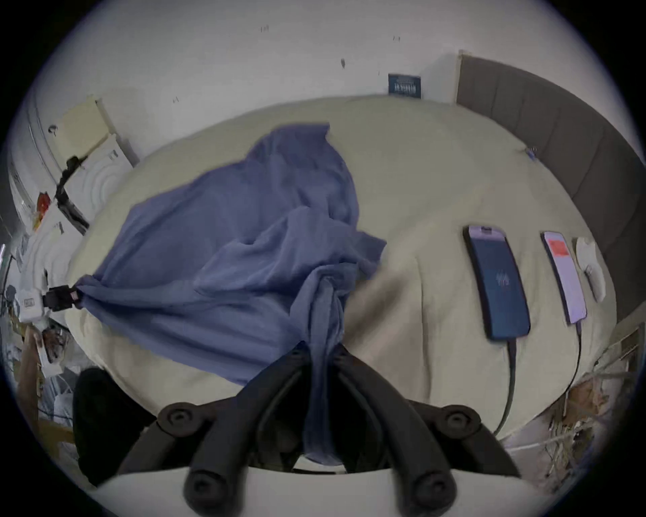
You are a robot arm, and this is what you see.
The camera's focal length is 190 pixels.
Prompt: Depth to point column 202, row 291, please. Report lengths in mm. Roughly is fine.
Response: approx. 182 mm

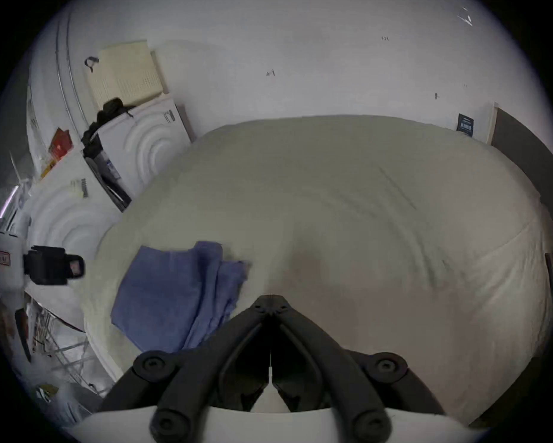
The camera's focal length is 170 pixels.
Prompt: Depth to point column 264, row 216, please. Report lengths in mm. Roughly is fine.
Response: approx. 289 mm

